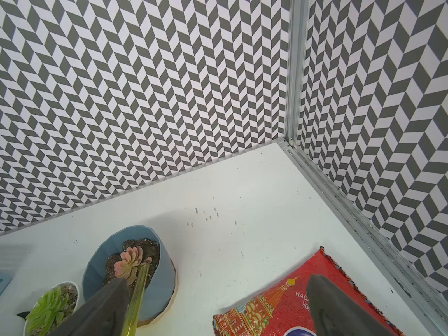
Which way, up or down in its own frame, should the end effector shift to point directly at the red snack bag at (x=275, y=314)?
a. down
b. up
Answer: a.
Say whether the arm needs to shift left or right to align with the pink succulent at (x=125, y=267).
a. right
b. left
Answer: b.
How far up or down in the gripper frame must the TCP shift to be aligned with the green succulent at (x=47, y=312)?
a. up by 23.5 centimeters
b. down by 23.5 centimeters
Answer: b.
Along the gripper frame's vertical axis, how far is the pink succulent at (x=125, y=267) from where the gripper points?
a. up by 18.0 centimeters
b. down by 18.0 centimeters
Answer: b.
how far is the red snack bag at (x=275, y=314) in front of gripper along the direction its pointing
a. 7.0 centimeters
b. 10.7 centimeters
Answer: b.
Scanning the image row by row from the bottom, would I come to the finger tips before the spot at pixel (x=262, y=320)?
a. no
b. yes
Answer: a.
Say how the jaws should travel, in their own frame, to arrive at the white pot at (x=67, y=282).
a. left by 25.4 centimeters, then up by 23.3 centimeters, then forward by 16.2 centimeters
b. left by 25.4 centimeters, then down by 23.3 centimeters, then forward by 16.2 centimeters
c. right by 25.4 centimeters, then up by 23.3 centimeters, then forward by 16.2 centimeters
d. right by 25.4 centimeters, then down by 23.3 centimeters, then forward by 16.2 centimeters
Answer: b.
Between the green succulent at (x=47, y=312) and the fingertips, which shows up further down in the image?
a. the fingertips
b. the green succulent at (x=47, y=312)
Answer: b.
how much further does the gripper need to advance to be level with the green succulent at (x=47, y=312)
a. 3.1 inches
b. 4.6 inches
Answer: b.
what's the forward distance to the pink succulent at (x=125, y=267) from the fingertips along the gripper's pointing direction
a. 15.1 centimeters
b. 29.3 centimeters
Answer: a.
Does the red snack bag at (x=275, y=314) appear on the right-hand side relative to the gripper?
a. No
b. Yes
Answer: b.
